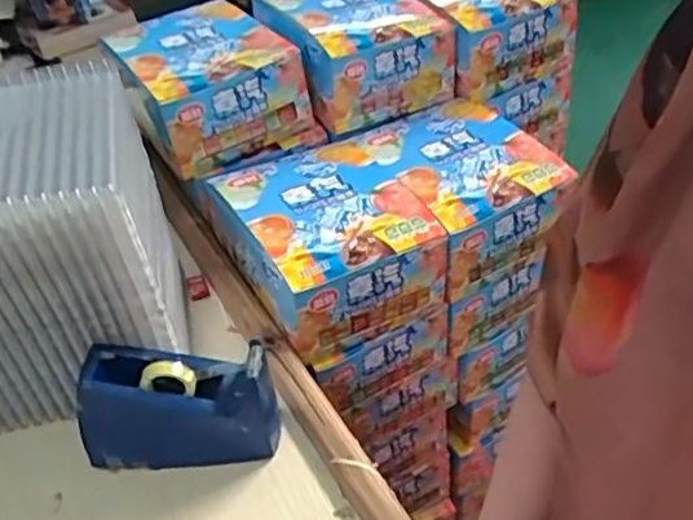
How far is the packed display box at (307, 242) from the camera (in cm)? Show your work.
Opposite edges: (199, 200), (409, 126)
Actual span ≈ 21.5 cm
Span in the image = √((409 − 199)² + (200 − 126)²) = 223 px
Focal length ≈ 730 px
Depth = focal length × actual span / span in the image = 730 × 21.5 / 223 = 70.4 cm
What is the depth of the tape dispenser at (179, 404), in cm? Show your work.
Opposite edges: (76, 408), (277, 403)
Actual span ≈ 14.8 cm
Span in the image = √((277 − 76)² + (408 − 403)²) = 201 px
Depth = focal length × actual span / span in the image = 730 × 14.8 / 201 = 53.8 cm
